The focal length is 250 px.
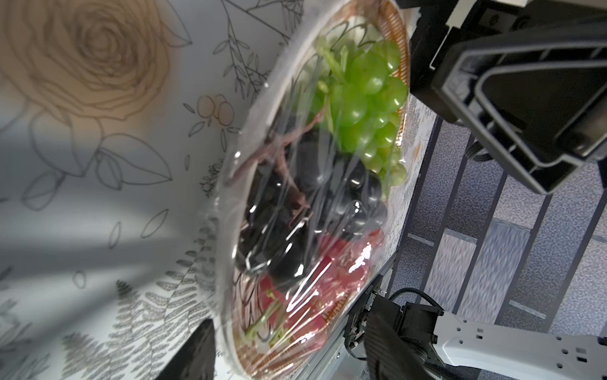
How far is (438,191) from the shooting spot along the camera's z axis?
752 mm

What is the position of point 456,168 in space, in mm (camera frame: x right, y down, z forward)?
(420, -57, 724)

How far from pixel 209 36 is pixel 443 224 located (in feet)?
2.63

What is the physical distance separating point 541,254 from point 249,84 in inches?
32.78

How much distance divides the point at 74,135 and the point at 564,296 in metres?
0.93

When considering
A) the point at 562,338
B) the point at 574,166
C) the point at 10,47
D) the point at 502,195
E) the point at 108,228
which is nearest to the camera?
the point at 10,47

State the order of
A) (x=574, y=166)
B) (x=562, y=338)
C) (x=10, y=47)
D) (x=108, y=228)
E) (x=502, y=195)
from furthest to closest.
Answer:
(x=502, y=195)
(x=562, y=338)
(x=574, y=166)
(x=108, y=228)
(x=10, y=47)

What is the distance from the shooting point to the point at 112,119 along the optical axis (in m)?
0.07

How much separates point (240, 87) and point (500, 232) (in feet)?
2.64

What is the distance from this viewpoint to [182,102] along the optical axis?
0.09 m

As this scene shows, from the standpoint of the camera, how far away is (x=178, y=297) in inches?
4.44

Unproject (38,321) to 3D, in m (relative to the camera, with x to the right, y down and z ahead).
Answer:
(-0.077, 0.036, 0.070)

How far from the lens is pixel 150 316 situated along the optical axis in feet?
0.34

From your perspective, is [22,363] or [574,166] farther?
[574,166]

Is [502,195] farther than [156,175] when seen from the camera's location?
Yes

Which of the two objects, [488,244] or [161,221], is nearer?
[161,221]

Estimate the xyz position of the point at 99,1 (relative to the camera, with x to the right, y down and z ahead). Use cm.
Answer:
(-5.3, -4.6, 6.2)

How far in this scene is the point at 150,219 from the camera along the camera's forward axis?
0.09 m

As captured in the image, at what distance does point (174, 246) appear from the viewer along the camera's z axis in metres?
0.10

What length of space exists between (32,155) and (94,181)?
0.050ft

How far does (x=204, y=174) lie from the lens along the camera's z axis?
10.6cm

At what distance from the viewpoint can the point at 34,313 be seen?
0.226 ft

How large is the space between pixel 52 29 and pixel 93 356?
0.10m
